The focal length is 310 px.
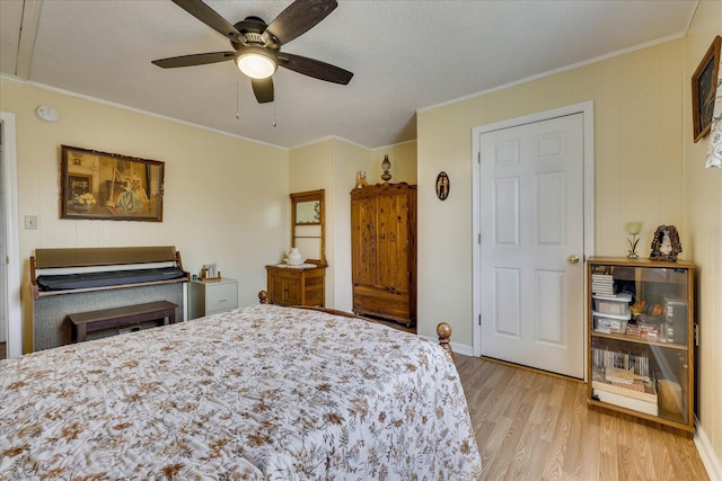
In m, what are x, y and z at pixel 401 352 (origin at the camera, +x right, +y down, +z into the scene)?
(0.17, 0.47, 1.31)

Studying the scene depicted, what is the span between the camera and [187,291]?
3.51 metres

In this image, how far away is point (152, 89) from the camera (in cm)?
278

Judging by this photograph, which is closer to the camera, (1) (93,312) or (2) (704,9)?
(2) (704,9)

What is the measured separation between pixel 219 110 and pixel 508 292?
3.34 m

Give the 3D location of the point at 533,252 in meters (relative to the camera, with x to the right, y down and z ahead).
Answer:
(1.43, 0.10, 2.59)

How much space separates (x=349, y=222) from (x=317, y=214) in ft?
1.47

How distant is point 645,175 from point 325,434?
8.63ft

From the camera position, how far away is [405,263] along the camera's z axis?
378 cm

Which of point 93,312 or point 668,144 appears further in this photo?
point 93,312

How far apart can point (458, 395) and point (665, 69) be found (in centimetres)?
256

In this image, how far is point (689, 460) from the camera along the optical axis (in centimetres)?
158

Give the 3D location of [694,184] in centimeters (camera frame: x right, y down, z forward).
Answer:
(195, -33, 183)

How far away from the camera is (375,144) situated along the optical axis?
453 centimetres

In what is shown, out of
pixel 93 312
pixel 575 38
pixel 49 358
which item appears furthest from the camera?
pixel 93 312

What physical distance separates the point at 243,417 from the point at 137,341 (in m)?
0.97

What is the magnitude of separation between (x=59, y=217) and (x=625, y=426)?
179 inches

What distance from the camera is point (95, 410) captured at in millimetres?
916

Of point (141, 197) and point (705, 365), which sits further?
point (141, 197)

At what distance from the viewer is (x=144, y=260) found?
10.5 feet

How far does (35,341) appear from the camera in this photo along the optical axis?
8.43 feet

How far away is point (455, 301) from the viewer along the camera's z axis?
3037 mm

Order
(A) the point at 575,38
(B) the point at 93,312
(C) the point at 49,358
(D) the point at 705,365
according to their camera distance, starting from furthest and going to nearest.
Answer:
1. (B) the point at 93,312
2. (A) the point at 575,38
3. (D) the point at 705,365
4. (C) the point at 49,358
